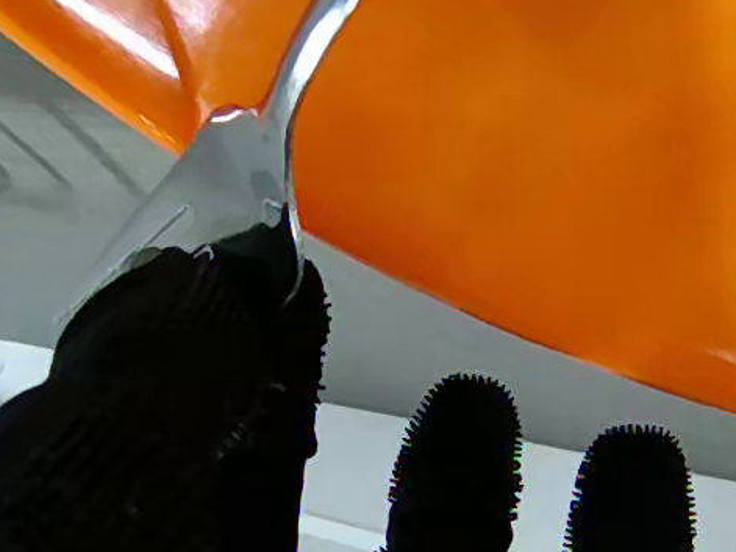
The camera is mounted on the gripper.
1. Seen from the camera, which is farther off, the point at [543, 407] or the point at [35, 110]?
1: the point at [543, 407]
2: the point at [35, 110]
1
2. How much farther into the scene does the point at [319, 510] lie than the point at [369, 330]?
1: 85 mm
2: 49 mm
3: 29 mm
1
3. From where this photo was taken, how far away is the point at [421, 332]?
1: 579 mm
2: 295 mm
2
